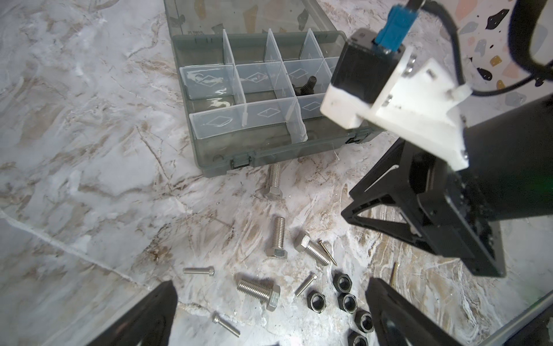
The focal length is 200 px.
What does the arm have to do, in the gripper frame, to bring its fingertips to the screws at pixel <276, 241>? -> Measured from the fingertips in the gripper frame, the screws at pixel <276, 241> lie 7 mm to the right, 89 mm down and 133 mm forward.
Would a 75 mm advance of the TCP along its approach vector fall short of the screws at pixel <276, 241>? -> Yes
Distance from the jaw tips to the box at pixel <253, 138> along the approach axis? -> 243 mm in the pointing direction.
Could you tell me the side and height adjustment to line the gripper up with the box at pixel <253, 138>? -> 27 mm to the left and 6 mm up, roughly.
